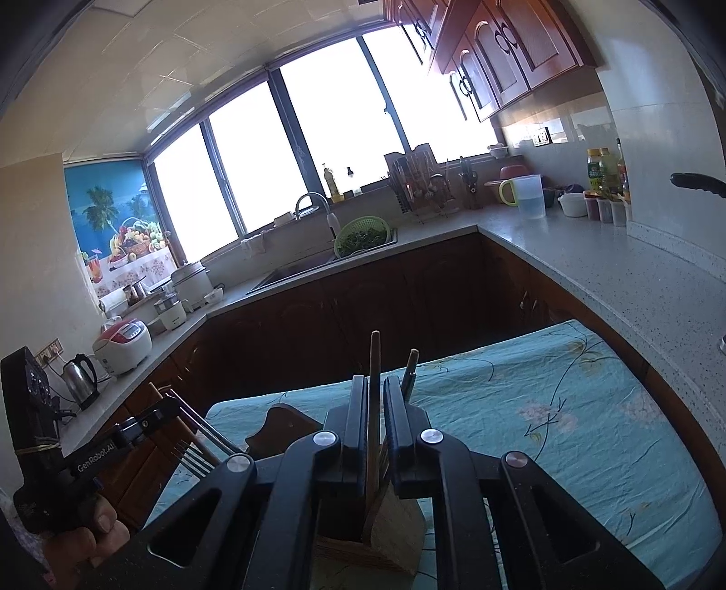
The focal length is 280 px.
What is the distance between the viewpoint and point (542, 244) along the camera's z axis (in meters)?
0.59

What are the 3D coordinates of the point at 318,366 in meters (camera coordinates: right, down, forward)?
(-0.249, 0.272, 1.347)

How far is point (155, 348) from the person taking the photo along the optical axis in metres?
1.04

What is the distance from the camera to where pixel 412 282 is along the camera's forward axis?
112.6 centimetres

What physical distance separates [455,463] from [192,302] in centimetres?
178.6

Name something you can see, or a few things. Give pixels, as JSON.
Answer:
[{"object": "brown stick", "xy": [375, 359]}]

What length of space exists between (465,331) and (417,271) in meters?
0.35

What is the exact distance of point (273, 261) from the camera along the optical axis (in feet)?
5.59

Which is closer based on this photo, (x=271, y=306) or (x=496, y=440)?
(x=496, y=440)

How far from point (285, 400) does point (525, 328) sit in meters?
0.69

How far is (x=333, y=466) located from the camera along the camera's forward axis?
0.231 ft

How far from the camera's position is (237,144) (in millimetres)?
1513

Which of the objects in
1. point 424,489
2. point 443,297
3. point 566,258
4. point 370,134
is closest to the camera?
point 424,489

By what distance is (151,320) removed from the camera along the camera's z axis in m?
1.29

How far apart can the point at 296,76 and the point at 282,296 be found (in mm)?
1463

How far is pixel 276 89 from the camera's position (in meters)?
1.32

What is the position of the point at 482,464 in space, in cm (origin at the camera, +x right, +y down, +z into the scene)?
(3.2, 4.3, 6.6)

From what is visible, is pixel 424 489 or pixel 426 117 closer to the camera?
pixel 424 489
